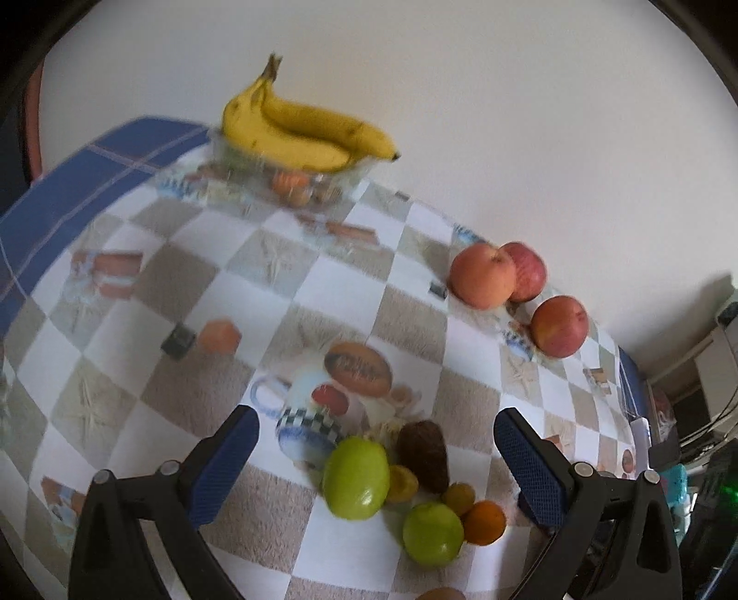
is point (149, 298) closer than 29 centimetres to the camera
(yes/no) Yes
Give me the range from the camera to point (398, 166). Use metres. Around 0.346 metres
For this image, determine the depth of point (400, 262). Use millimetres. Around 291 millimetres
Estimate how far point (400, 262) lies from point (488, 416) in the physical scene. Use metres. Around 0.175 metres
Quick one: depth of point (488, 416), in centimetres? Around 22.4 centimetres
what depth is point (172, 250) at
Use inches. Around 7.6 inches
